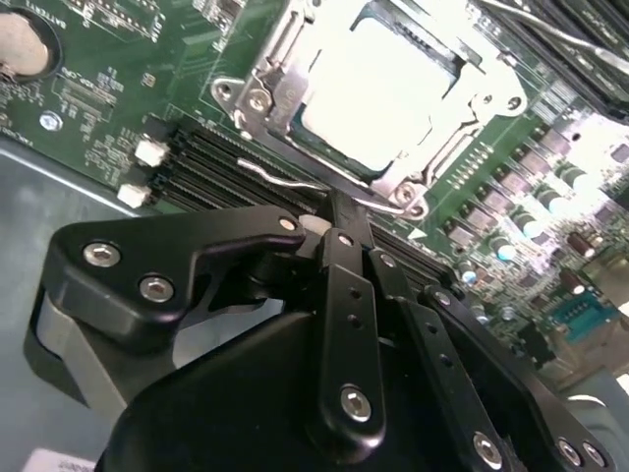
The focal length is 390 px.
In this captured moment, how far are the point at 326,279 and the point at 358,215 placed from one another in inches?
2.21

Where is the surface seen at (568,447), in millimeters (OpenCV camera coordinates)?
(52, 44, 78)

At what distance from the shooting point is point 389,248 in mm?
183

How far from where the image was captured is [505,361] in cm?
10.0

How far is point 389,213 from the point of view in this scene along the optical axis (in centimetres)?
17.4

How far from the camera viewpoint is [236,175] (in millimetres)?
163

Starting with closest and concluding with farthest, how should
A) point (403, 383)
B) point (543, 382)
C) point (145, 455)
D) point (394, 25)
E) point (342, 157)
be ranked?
point (145, 455), point (403, 383), point (394, 25), point (342, 157), point (543, 382)

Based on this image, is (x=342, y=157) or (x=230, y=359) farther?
(x=342, y=157)

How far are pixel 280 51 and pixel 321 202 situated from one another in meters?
0.06

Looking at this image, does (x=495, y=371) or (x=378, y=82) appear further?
(x=378, y=82)

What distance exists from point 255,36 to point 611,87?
13.3 centimetres

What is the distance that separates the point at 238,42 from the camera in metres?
0.14

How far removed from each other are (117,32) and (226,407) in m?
0.14

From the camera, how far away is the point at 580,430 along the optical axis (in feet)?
0.28

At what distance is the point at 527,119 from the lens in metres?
0.15

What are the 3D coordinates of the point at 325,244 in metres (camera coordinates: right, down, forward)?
(0.004, 0.003, 0.113)

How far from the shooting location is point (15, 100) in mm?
149

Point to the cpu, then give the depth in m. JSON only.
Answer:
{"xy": [378, 98], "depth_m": 0.141}
